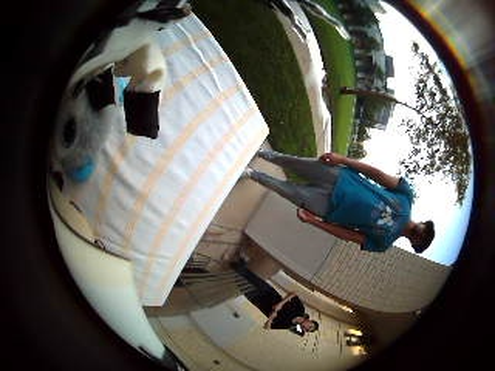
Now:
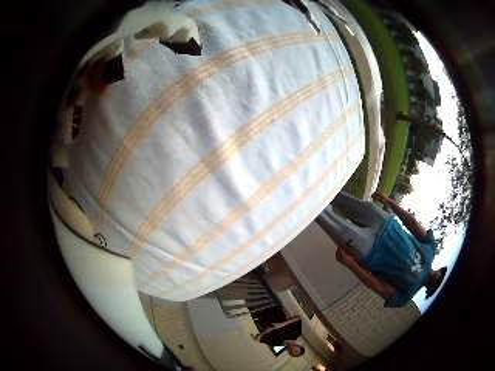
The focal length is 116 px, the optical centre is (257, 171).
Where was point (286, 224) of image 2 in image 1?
[192, 206]
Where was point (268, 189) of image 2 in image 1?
[154, 179]
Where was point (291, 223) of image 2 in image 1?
[196, 204]
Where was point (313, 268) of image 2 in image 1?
[286, 244]
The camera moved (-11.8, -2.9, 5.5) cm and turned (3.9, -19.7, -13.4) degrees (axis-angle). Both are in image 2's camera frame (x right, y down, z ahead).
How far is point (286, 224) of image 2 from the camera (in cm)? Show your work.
In image 1: (192, 206)
Lens distortion: too large to triangulate
Estimated depth ≈ 18.4 cm
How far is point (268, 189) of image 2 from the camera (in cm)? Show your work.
In image 1: (154, 179)
Lens distortion: too large to triangulate
Estimated depth ≈ 13.5 cm
